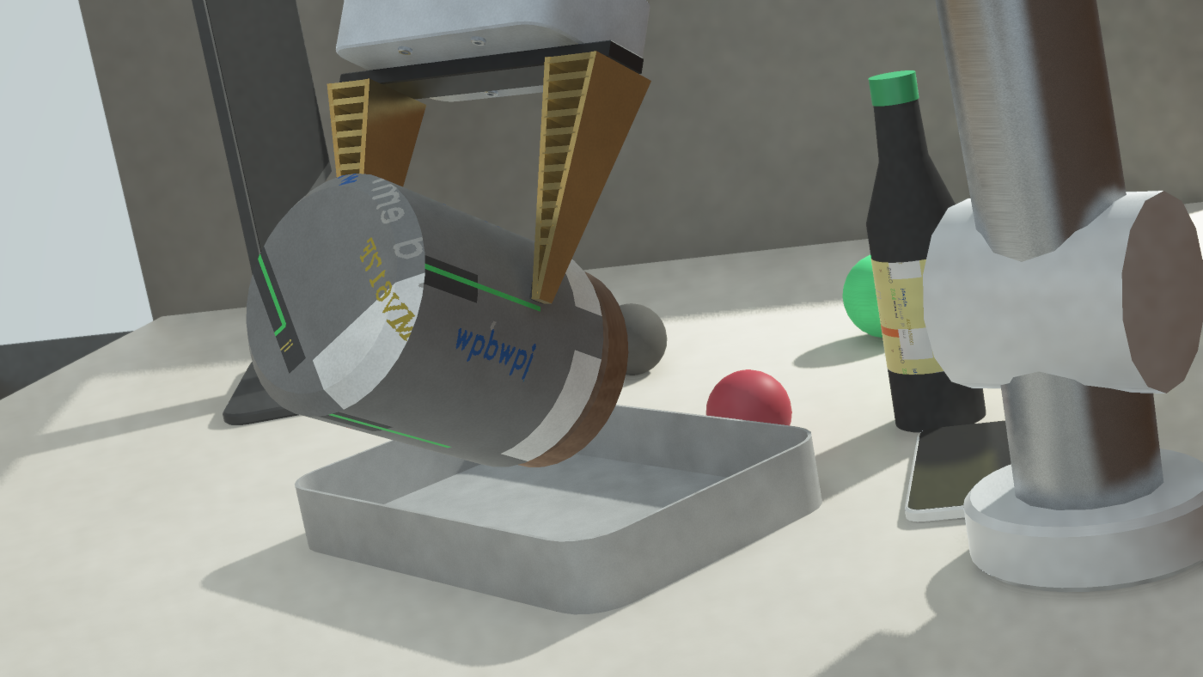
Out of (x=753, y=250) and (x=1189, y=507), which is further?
(x=753, y=250)

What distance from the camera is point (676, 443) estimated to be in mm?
1300

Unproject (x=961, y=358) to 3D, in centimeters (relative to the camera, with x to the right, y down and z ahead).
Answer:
(18.4, 1.0, 102.0)

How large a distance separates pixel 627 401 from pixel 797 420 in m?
0.173

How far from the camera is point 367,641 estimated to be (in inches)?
43.67

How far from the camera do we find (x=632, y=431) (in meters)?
1.331

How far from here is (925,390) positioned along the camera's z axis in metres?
1.292

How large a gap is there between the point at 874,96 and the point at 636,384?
37.0 cm

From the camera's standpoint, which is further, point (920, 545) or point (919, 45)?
point (919, 45)

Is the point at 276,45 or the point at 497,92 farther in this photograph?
the point at 276,45

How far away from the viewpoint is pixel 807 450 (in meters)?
1.183

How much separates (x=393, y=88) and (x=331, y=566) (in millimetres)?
596

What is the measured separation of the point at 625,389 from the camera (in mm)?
1543

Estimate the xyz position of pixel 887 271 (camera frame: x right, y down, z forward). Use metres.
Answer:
(0.184, -0.043, 1.283)

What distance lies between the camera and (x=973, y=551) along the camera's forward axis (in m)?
1.050

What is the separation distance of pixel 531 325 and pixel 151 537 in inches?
31.62

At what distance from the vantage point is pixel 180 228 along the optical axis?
85.22 inches
